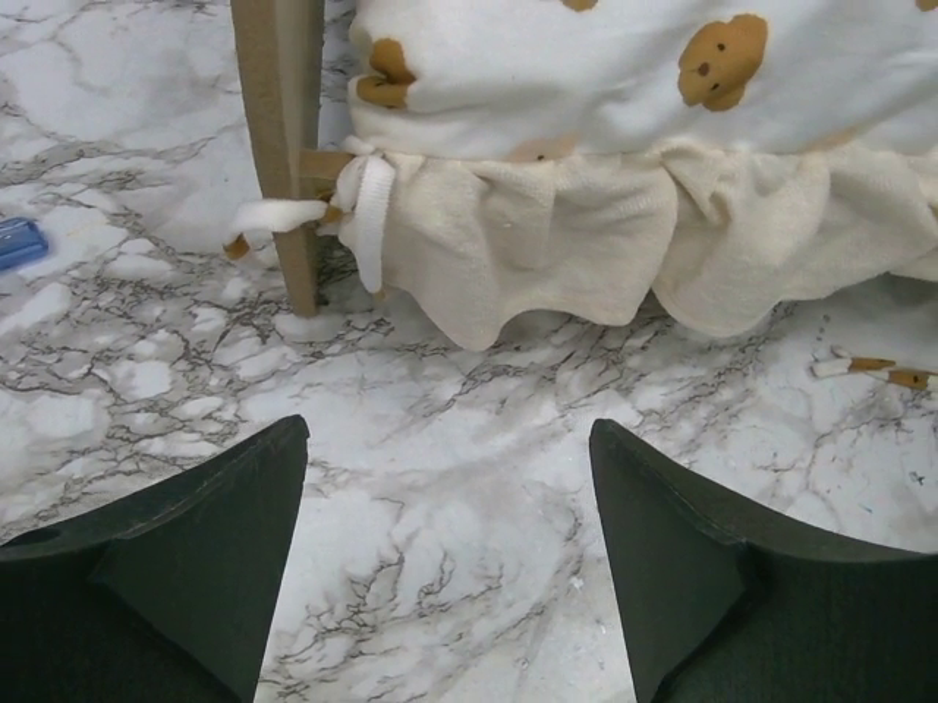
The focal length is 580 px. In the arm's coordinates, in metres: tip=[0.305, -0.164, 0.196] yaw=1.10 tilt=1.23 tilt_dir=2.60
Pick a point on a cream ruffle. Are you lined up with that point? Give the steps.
Cream ruffle: at (730, 235)
Going straight down, the gripper lands at: (398, 504)
Gap right in the picture ≈ 0.135 m
Gap up in the picture ≈ 0.107 m
Picture right, in the arm's axes = (cos(yaw), sin(yaw)) = (cos(1.10), sin(1.10)) = (0.454, 0.891)
Picture up, in the arm's axes = (-sin(yaw), cos(yaw)) = (-0.891, 0.454)
Move = gap right · picture right + gap up · picture up = 0.135 · (0.454, 0.891) + 0.107 · (-0.891, 0.454) = (-0.034, 0.169) m
Goal = tip + move = (0.305, -0.164) + (-0.034, 0.169) = (0.271, 0.005) m
Length of the move = √((-0.034)² + 0.169²) = 0.172 m
Lined up (within 0.02 m)? 0.172 ≥ 0.02, so no
